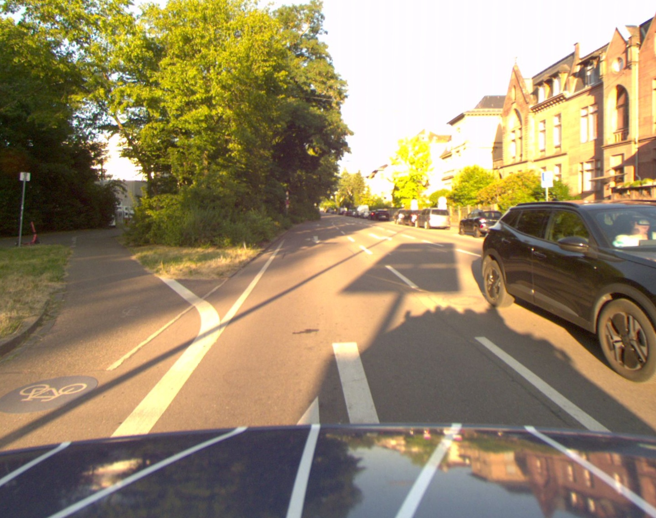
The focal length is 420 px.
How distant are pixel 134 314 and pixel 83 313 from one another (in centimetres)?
81

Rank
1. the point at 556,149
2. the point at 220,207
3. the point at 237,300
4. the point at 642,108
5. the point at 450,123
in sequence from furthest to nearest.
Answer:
the point at 450,123
the point at 556,149
the point at 642,108
the point at 220,207
the point at 237,300

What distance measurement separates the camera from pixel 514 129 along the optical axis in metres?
40.6

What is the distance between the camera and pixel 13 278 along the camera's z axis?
9.33 meters

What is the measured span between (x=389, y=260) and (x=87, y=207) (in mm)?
24663

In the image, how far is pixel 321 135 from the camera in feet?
98.4

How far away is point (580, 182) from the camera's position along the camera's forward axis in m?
31.9

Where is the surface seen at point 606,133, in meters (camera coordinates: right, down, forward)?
(18.58, -8.46, 27.78)

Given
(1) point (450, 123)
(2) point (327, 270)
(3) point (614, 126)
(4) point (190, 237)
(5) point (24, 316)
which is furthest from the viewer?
(1) point (450, 123)

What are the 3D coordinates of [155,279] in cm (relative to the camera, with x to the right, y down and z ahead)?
(-415, 48, 991)

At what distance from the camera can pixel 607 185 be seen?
28.1 meters

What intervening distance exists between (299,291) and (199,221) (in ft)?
26.2

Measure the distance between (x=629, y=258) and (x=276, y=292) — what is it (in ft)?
19.3

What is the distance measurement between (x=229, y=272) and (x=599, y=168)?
2977cm

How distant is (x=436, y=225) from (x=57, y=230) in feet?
85.2

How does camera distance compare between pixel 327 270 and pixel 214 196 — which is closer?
pixel 327 270

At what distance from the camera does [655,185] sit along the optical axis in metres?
22.3

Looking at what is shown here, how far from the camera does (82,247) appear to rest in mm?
18087

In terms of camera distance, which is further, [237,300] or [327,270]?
[327,270]

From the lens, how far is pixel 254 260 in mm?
13490

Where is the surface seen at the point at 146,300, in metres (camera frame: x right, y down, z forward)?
(-3.46, 0.77, 7.88)

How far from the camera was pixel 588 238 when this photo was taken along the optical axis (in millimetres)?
5984
